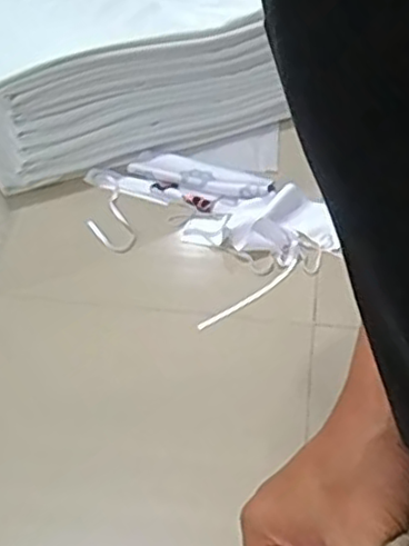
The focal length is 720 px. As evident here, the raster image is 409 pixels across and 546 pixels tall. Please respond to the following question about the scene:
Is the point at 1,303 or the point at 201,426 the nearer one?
the point at 201,426

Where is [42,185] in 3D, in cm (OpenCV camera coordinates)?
(-16.2, -8.9, 73.2)

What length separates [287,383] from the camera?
1.807 ft

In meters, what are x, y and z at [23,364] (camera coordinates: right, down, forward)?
(-0.138, 0.068, 0.581)

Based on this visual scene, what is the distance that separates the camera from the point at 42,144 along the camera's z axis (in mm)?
714

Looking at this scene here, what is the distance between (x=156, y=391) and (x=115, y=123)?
30.3 centimetres

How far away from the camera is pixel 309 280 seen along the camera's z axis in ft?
2.06

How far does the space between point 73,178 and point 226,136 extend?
0.570 feet

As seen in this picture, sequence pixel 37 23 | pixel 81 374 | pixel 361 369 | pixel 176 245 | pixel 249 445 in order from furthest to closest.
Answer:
pixel 37 23, pixel 176 245, pixel 81 374, pixel 249 445, pixel 361 369

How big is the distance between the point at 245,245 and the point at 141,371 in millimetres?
147

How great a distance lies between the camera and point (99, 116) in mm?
729

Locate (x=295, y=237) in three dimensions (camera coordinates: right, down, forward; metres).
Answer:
(0.084, -0.033, 0.667)

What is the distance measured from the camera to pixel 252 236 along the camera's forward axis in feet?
2.12

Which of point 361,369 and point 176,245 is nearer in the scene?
point 361,369

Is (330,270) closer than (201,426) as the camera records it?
No

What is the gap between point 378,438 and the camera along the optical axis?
37.6 cm

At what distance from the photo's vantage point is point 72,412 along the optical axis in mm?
556

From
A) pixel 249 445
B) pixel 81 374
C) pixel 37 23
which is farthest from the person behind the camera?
pixel 37 23

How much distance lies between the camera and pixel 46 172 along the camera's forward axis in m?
0.73

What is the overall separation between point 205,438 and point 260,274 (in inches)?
6.37

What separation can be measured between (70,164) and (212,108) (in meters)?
0.17

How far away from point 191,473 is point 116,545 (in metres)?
0.07

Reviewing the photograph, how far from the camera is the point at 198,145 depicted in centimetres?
78.4
